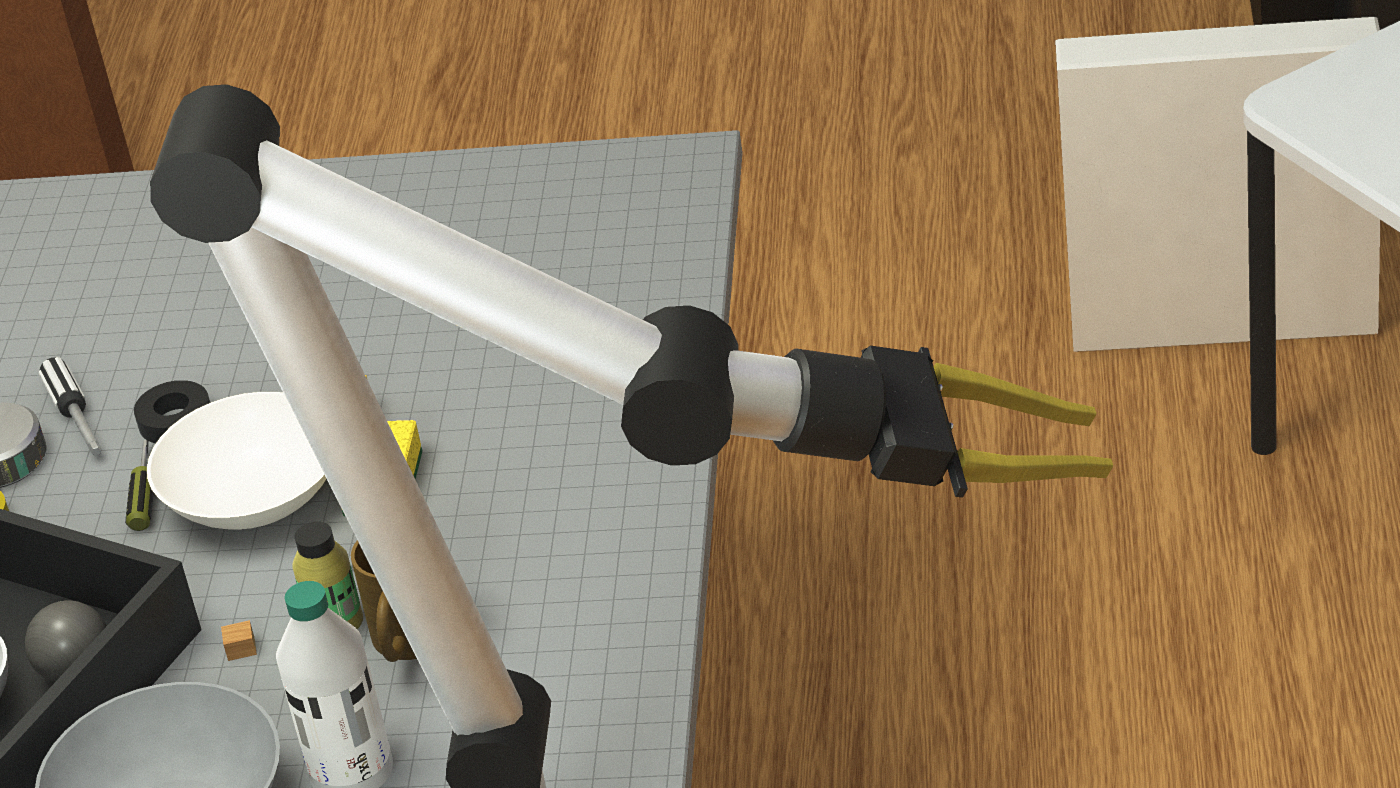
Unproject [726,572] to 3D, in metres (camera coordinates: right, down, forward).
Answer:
(0.029, 0.196, 3.454)

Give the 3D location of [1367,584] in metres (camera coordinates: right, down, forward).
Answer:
(0.705, 0.201, 3.317)

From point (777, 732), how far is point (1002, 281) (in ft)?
2.60

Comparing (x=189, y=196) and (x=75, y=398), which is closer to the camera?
(x=189, y=196)

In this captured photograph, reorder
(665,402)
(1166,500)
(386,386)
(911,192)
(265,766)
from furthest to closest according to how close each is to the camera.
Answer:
(911,192)
(1166,500)
(386,386)
(265,766)
(665,402)

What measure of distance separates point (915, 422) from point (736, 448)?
5.457 ft

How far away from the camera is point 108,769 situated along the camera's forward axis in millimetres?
2419

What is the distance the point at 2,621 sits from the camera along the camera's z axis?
2595 millimetres

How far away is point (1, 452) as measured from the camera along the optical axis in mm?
2721

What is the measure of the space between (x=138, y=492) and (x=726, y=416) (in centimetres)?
92.4

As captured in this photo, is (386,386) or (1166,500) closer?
(386,386)

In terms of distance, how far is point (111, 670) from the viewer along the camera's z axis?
2.46 m

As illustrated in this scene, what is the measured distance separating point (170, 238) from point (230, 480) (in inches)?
15.50

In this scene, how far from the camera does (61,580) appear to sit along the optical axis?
259.6 cm

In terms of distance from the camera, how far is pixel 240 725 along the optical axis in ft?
7.93

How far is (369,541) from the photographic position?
2094mm

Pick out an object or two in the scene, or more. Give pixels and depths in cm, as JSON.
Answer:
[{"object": "block", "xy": [238, 640], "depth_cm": 251.9}, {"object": "bowl", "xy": [236, 463], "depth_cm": 271.8}]

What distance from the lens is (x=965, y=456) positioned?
6.439ft
